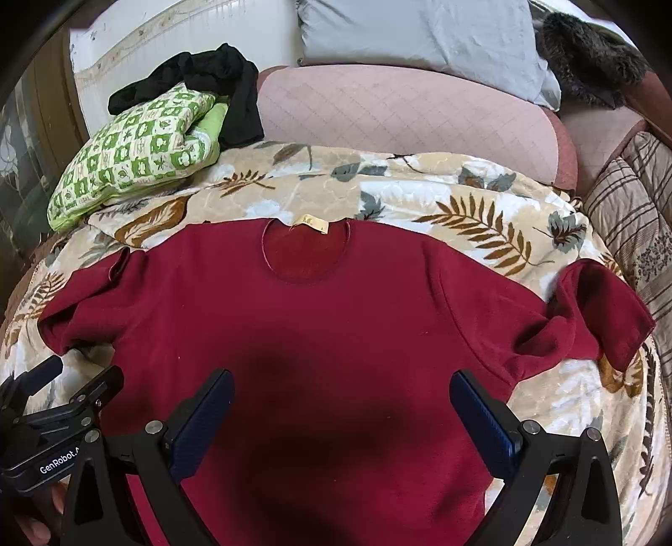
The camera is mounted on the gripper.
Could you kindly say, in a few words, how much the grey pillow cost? Sorry, the photo can't show that.
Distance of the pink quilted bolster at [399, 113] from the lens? 14.4 inches.
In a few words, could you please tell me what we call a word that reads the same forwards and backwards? A palindrome.
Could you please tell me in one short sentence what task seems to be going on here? A robot gripper seems to be about to fold or handle a garment laid out flat.
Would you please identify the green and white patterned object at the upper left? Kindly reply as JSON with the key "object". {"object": "pillow"}
